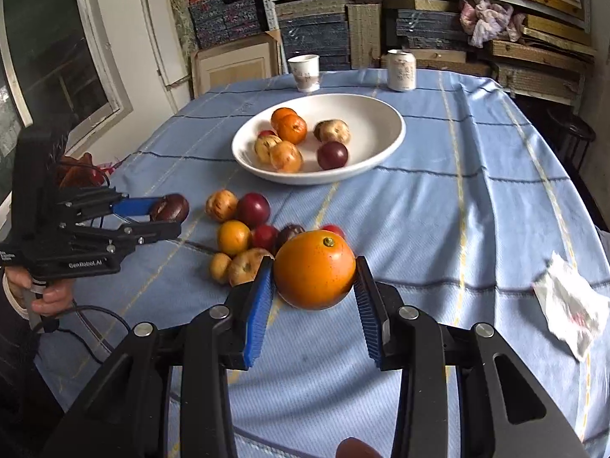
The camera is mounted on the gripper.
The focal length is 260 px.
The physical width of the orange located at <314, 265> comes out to 35 mm.
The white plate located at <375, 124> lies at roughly 397 mm from the camera.
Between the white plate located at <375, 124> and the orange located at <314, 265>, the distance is 342 mm.
